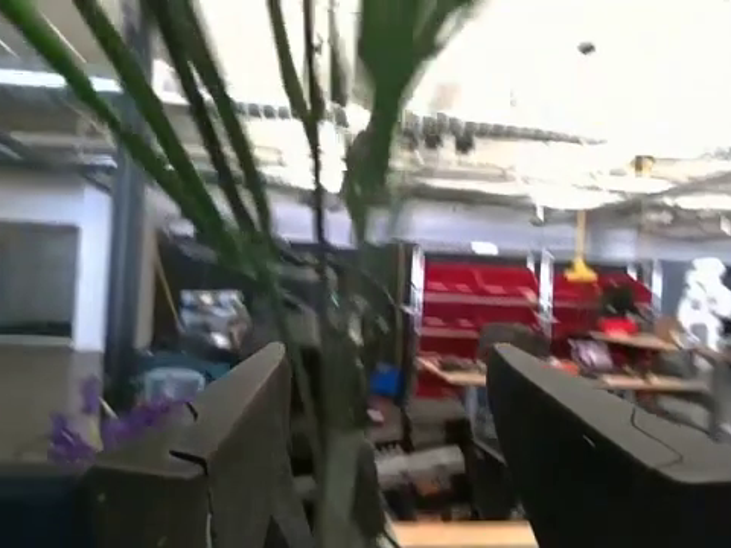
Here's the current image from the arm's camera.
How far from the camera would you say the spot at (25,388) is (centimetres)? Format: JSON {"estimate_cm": 390.0}
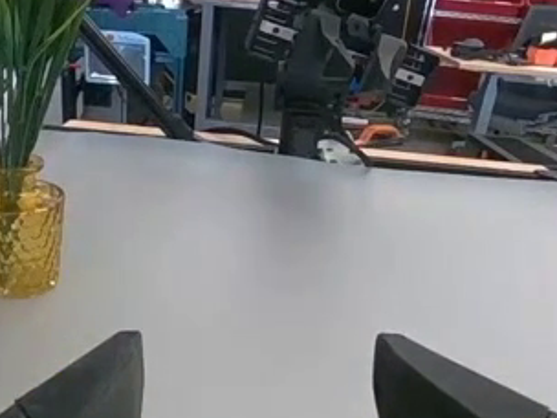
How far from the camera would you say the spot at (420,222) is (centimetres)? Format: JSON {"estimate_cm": 67.7}
